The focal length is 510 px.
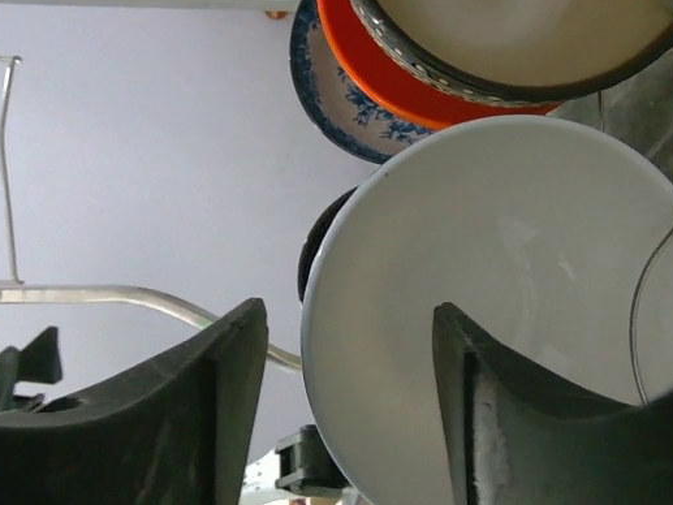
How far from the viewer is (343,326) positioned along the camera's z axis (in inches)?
5.78

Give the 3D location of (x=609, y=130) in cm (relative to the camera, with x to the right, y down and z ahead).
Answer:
(12.8, -5.7, 23.1)

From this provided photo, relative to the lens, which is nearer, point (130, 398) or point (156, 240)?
point (130, 398)

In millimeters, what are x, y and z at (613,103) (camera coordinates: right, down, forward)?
(130, -70, 229)

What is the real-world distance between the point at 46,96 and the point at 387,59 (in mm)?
822

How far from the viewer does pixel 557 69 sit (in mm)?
148

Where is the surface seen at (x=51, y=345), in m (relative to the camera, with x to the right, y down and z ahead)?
(-0.364, 0.119, 0.675)

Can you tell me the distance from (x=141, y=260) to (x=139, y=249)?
2.1cm

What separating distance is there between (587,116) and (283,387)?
861mm

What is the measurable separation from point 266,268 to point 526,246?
0.817 m

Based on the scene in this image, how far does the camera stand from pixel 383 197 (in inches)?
5.41

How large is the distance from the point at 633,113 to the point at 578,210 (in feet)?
0.356

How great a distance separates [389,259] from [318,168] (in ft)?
2.547

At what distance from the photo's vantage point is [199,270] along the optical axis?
93.4 centimetres

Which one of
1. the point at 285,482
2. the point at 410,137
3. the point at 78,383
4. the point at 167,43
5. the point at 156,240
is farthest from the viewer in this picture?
the point at 78,383

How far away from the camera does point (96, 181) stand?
87.7 cm

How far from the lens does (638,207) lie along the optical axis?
0.446ft

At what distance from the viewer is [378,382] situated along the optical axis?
155mm

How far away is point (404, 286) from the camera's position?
0.504 ft

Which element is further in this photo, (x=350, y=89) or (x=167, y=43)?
(x=167, y=43)

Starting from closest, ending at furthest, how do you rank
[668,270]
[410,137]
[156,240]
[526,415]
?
[526,415]
[668,270]
[410,137]
[156,240]

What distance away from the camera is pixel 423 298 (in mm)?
156

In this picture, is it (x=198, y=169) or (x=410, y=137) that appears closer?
(x=410, y=137)
